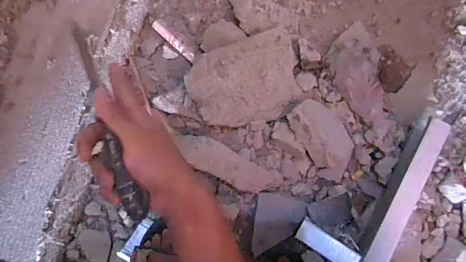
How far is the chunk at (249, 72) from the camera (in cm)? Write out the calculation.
Opposite edges: (187, 93), (296, 60)
True size ≈ 19.9 cm
Apparent size = √((296 − 187)² + (93 − 60)²) = 114 px
Focal length ≈ 360 px
Depth = focal length × true size / apparent size = 360 × 19.9 / 114 = 62.8 cm
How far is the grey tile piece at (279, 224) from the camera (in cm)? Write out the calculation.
Opposite edges: (261, 193), (261, 254)
True size ≈ 10.7 cm
Apparent size = 254 − 193 = 61 px
Depth = focal length × true size / apparent size = 360 × 10.7 / 61 = 63.1 cm
